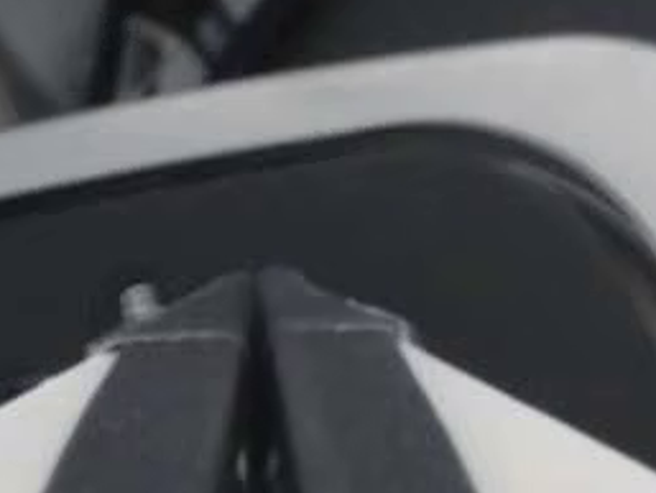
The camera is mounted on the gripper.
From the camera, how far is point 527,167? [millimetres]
Point 527,167 appears at a camera distance of 179 mm.
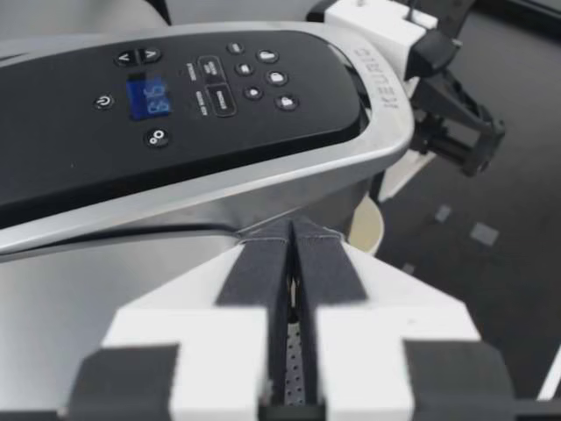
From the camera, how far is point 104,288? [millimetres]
Point 104,288 appears at a camera distance of 211 mm.
